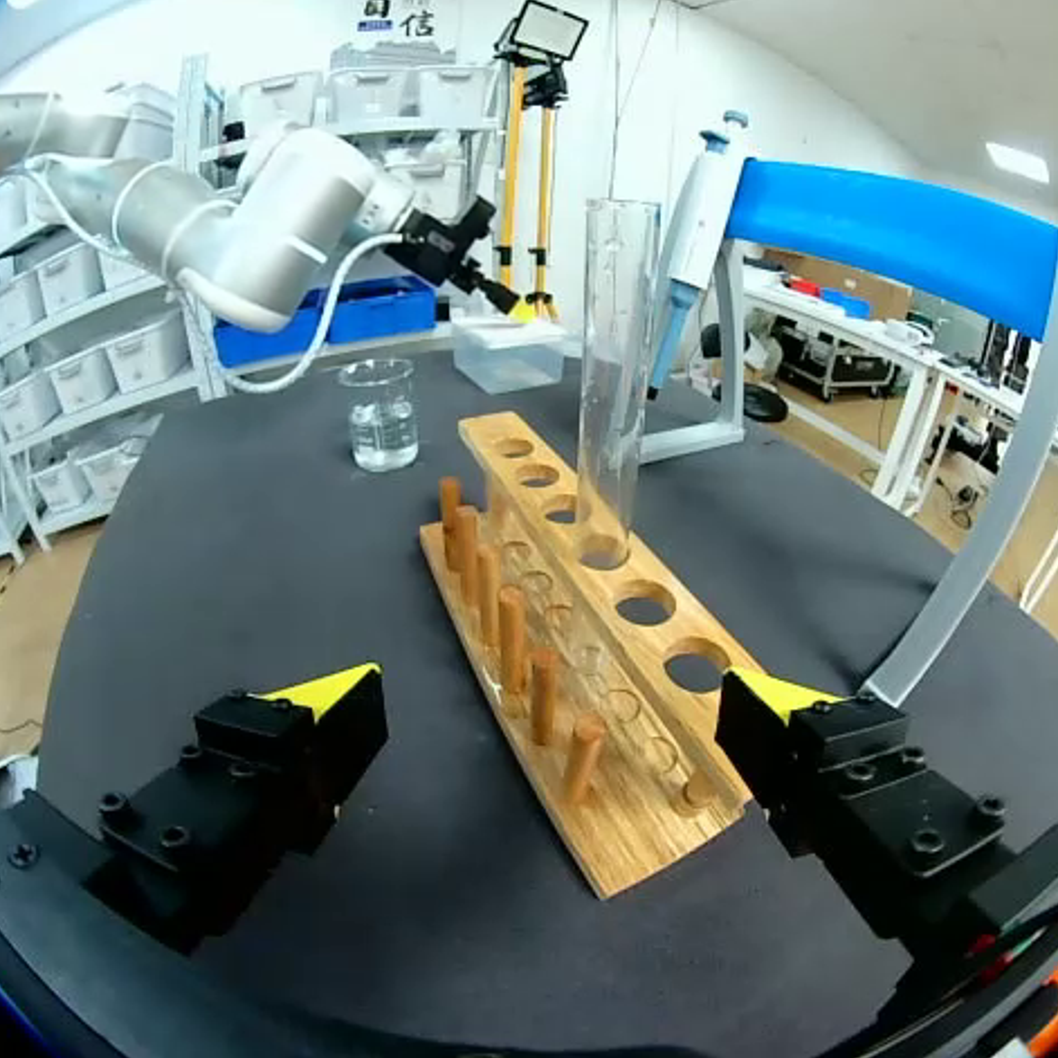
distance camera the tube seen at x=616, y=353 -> Close to 12.8 cm.
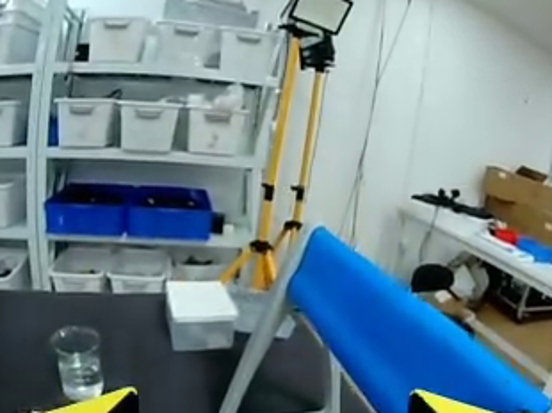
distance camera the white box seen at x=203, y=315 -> Close to 57.1 cm.
